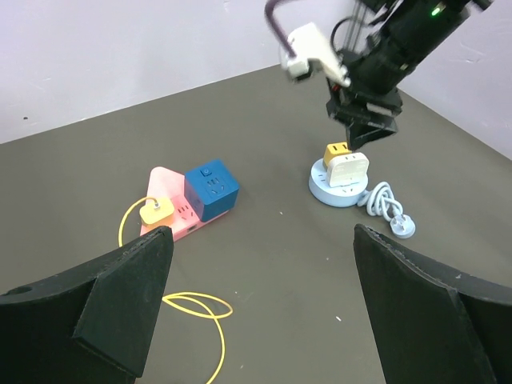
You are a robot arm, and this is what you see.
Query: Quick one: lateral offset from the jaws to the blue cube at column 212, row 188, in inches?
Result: Maybe 2.7 inches left.
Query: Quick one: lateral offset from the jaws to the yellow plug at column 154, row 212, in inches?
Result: Maybe 5.6 inches left.
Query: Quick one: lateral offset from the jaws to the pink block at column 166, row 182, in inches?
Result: Maybe 5.9 inches left.
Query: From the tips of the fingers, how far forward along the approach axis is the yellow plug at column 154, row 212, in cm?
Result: Still 16.2 centimeters.
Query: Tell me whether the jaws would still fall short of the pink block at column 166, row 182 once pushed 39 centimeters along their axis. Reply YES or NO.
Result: NO
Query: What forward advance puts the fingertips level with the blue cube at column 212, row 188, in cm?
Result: 20.1 centimeters forward.
